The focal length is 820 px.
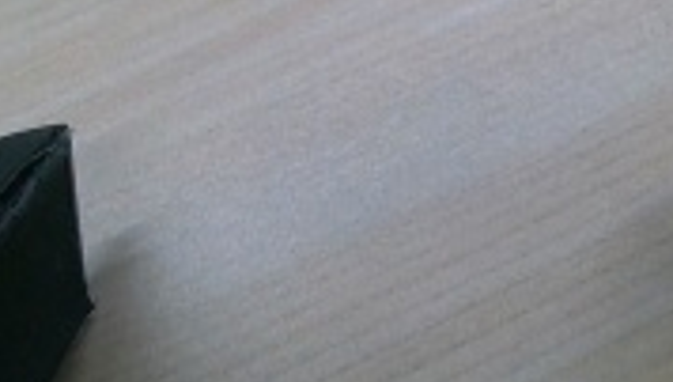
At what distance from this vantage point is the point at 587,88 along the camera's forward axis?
0.11 meters

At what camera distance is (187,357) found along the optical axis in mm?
100

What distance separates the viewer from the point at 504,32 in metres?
0.12

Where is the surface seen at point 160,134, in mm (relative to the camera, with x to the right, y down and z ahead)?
(-24, -8, 112)

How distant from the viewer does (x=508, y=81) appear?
114mm

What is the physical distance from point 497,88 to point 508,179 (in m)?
0.01

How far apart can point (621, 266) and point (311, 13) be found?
0.182 ft

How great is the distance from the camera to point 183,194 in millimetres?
108

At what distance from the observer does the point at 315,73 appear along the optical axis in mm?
115

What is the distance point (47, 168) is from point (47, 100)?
36mm

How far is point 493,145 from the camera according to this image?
110mm

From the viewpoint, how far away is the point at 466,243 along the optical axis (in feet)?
0.34

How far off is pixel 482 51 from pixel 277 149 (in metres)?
0.03

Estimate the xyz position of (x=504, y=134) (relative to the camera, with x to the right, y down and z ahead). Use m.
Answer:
(0.023, -0.008, 0.111)

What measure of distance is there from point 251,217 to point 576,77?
4.9cm

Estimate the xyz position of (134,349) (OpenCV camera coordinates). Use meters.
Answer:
(-0.024, 0.019, 0.100)

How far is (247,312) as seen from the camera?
0.334ft
